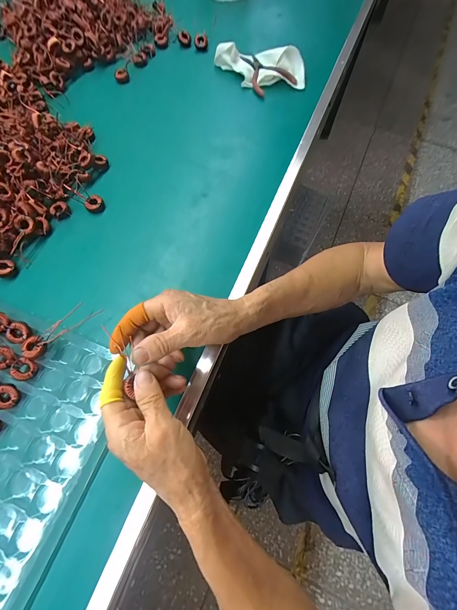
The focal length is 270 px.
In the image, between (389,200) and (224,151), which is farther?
(389,200)

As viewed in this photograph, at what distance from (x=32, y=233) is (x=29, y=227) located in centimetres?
1.2

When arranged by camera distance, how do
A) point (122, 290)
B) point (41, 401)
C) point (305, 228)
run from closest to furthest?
point (41, 401) < point (122, 290) < point (305, 228)

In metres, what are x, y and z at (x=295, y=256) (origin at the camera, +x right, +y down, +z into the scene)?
(0.272, -0.195, 1.118)

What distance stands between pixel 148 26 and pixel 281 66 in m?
0.300

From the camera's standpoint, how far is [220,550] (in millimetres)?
225

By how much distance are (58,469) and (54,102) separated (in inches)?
23.74

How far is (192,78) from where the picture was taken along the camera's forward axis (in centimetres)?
54.7

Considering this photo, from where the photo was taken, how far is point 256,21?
700mm

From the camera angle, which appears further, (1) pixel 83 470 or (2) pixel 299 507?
(2) pixel 299 507

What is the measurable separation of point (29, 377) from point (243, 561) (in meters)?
0.298

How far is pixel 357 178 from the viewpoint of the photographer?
1390 millimetres

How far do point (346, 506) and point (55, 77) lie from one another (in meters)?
0.818

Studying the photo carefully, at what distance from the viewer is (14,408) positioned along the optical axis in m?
0.316

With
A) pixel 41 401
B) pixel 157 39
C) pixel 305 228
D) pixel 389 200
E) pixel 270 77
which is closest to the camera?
pixel 41 401

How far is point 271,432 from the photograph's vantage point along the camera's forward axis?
386mm

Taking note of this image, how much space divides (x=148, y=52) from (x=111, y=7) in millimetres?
112

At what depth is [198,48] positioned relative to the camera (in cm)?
57.0

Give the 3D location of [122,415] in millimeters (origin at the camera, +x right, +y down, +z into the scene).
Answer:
(-91, 95, 237)

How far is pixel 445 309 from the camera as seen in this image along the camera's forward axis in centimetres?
21.7

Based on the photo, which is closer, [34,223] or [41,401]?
[41,401]

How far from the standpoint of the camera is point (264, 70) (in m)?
0.525

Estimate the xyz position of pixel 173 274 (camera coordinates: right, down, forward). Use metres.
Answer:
(-0.077, -0.043, 0.384)
